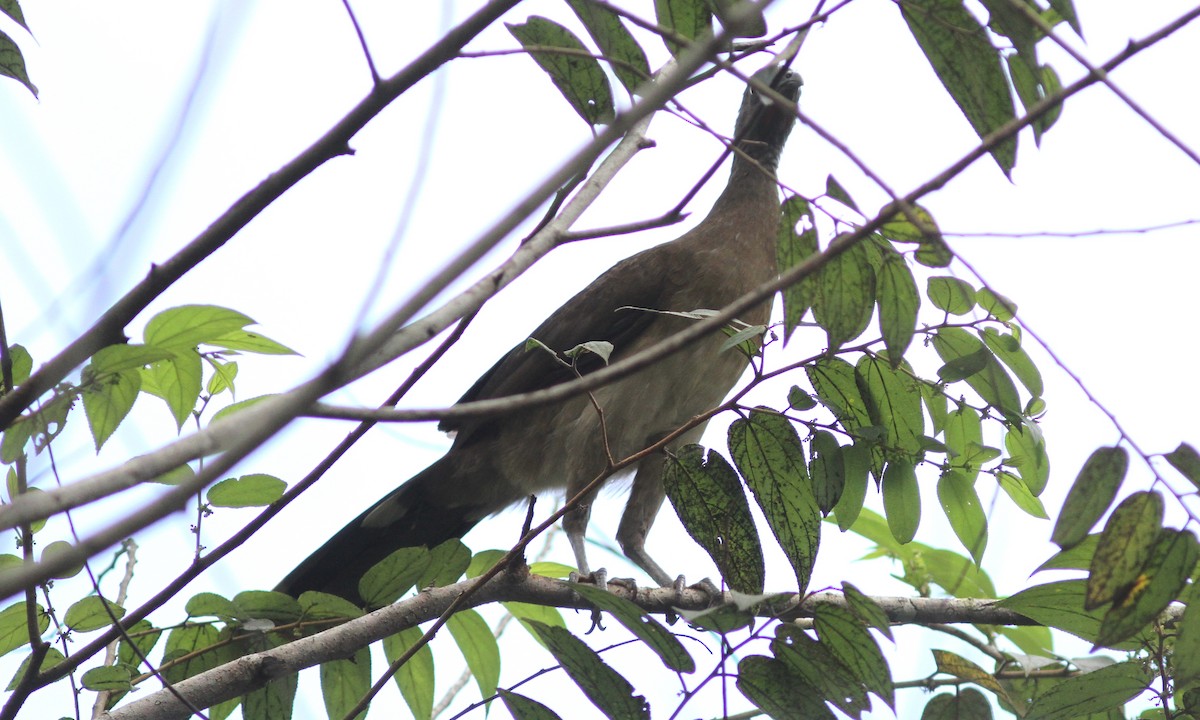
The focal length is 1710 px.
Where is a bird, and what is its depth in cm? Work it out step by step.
Pixel: (626, 401)
Opposite edges: (358, 602), (799, 79)
Size in pixels = sqrt((799 - 358)^2 + (602 - 79)^2) = 684 px
Physical size: about 50.7 cm
Depth = focal length * physical size / size in pixels = 1710 * 50.7 / 684 = 126.8 cm
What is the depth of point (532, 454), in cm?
128.0
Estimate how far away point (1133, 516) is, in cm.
75.2
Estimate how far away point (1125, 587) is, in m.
0.752
